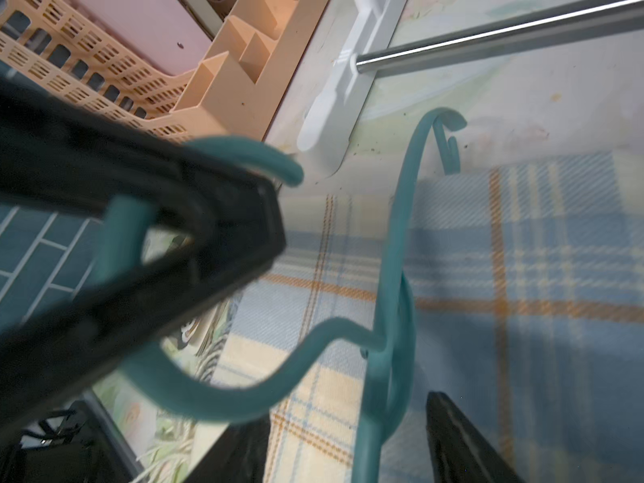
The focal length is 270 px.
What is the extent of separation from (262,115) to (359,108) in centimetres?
15.1

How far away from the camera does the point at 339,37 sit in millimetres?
412

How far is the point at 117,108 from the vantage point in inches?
17.04

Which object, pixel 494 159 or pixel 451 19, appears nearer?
pixel 494 159

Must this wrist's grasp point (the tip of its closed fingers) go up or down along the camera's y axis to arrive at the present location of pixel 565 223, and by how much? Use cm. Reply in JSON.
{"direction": "up", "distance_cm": 6.2}

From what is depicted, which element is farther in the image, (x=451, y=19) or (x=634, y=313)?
(x=451, y=19)

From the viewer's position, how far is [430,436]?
0.264ft

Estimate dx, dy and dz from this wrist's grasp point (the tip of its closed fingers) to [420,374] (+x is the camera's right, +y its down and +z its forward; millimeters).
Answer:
(50, 18, 57)

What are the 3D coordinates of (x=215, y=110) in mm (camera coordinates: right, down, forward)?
(-126, -146, 341)

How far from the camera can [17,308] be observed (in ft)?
1.569

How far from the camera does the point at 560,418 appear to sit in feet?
0.360

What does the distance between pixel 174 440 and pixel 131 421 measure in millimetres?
87

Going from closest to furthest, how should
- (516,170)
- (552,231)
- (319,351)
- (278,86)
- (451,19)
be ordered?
(319,351)
(552,231)
(516,170)
(451,19)
(278,86)

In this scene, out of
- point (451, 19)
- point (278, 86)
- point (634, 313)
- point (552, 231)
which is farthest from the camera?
point (278, 86)

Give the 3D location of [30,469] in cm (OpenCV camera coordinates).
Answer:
(-27.6, 20.2, 27.2)

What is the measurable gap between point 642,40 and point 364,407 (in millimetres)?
312

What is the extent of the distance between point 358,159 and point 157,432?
0.336 metres

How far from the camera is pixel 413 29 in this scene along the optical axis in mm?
332

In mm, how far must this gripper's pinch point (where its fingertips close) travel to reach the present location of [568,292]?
117

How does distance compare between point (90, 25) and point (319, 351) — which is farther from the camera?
point (90, 25)

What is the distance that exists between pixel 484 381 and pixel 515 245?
6.9 centimetres

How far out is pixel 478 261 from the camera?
14.8 cm

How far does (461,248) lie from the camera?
6.13 inches

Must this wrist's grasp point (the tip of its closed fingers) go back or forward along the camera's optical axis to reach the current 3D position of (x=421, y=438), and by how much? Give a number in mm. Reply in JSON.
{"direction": "forward", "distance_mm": 47}

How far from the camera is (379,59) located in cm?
29.0

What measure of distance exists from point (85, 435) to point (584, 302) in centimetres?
46.5

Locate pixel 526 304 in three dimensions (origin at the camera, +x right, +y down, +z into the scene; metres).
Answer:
(0.102, 0.029, 0.127)
